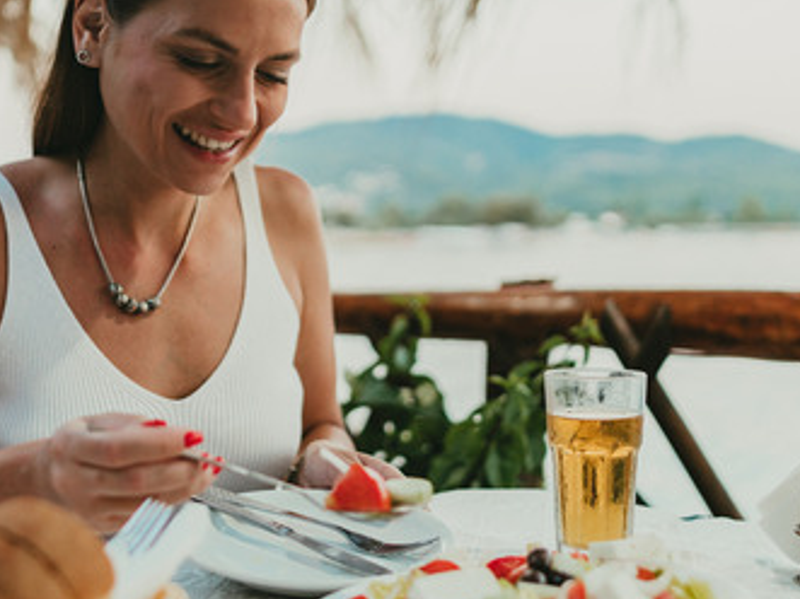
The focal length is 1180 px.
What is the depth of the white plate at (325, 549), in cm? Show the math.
Endpoints: (202, 500), (446, 533)
Actual size ≈ 22.5 cm
Apparent size = √((446 − 202)² + (533 − 500)²) = 246 px
Distance = focal length × actual size / apparent size = 1180 × 22.5 / 246 = 107.9 cm
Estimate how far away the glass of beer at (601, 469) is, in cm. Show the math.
Endpoints: (587, 367), (587, 549)
Actual size ≈ 18.3 cm
Apparent size = 549 − 367 = 182 px
Distance = focal length × actual size / apparent size = 1180 × 18.3 / 182 = 118.6 cm
